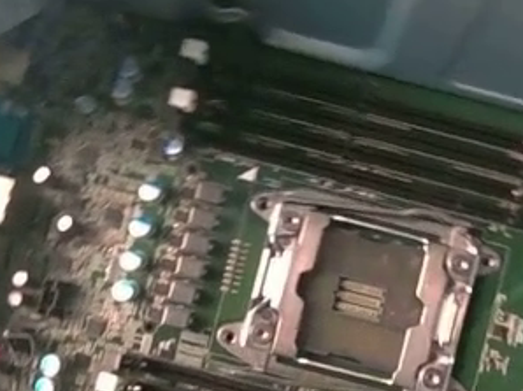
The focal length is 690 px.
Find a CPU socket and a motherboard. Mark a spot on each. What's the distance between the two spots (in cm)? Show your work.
CPU socket: pixel (362, 291), depth ≈ 28.1 cm
Motherboard: pixel (315, 291), depth ≈ 28.0 cm
Gap in the image plane ≈ 1.9 cm
Depth gap = 28.1 − 28.0 = 0.1 cm
Total distance = √(gap in the image plane² + depth gap²) = √(1.9² + 0.1²) = 1.9 cm
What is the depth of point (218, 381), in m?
0.277
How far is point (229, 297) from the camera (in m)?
0.283
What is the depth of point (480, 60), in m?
0.251
